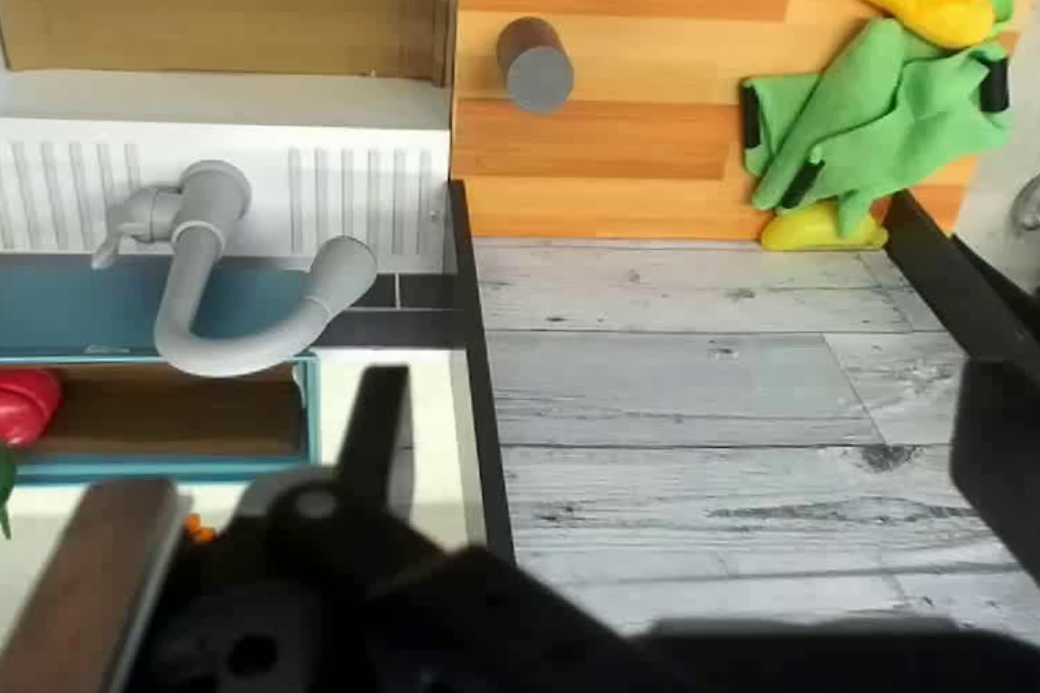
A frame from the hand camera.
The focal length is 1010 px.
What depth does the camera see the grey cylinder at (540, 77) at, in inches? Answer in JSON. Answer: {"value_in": 24.4}
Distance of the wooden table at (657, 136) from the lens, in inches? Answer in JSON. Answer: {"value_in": 28.2}
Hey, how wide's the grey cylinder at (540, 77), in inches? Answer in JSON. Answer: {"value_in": 1.7}
